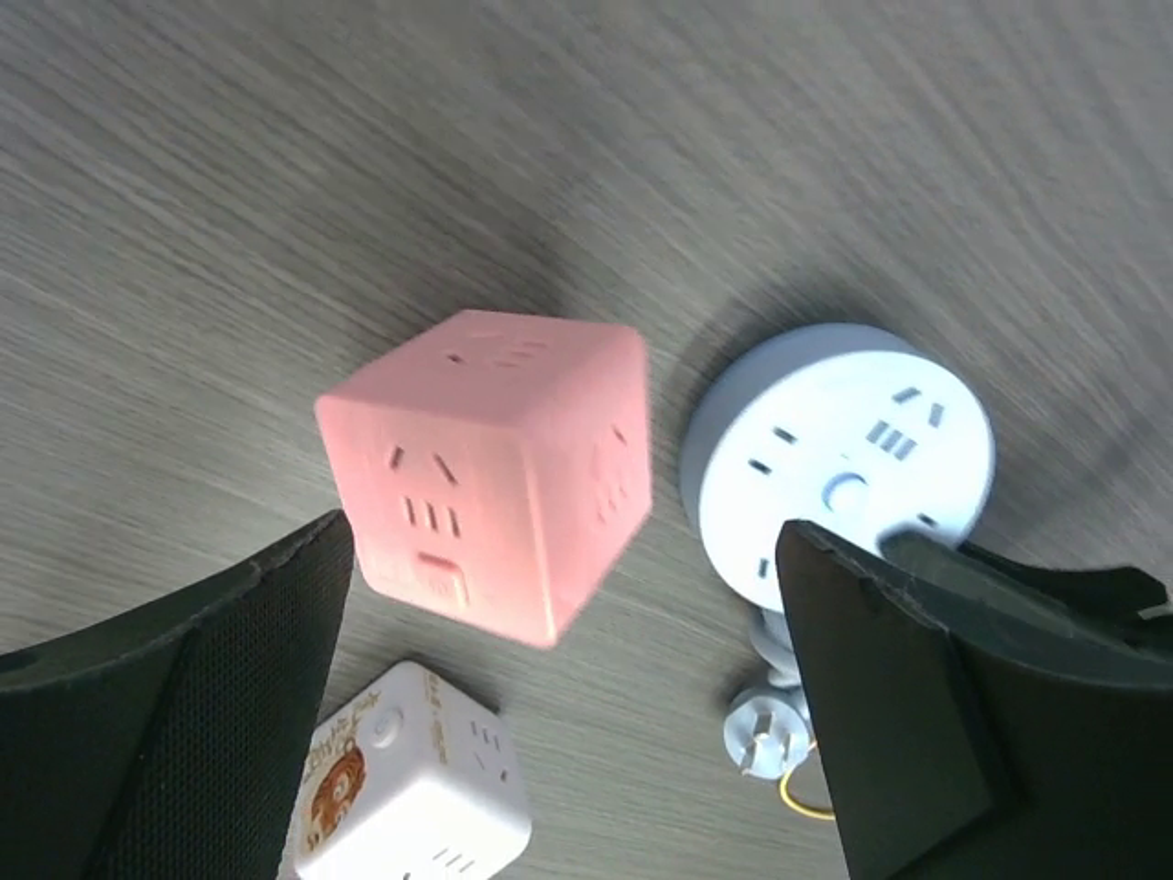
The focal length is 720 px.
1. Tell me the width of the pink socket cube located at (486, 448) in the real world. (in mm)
Approx. 79 mm.
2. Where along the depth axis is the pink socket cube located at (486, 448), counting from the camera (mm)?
Approx. 145 mm.
